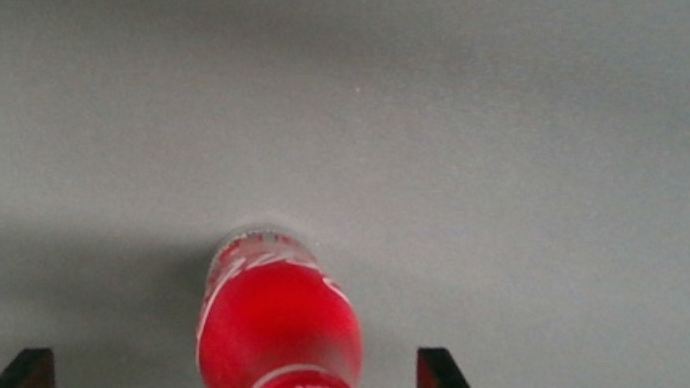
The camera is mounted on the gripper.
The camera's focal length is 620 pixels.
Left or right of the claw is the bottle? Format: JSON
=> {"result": "right"}
